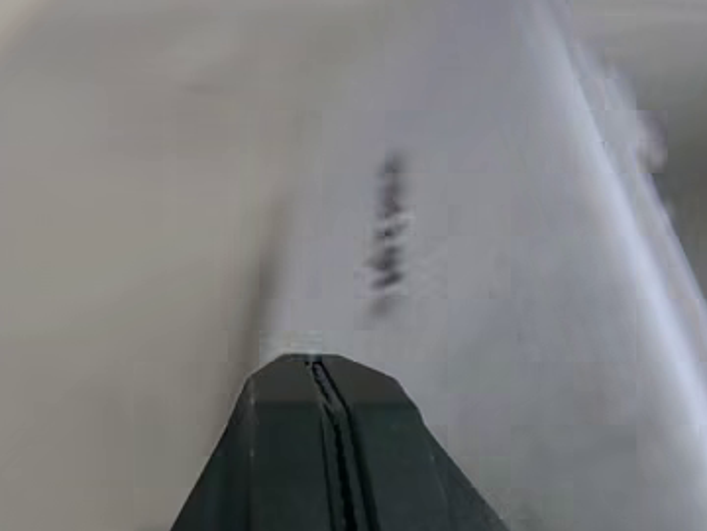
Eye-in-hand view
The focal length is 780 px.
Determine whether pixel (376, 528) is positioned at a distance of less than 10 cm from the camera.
yes

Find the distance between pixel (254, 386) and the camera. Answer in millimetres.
78 mm

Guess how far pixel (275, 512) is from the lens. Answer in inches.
2.4 in

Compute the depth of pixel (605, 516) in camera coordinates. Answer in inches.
3.3 in

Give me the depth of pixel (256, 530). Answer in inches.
2.4 in

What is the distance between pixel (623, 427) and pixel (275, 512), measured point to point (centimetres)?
4.4 cm

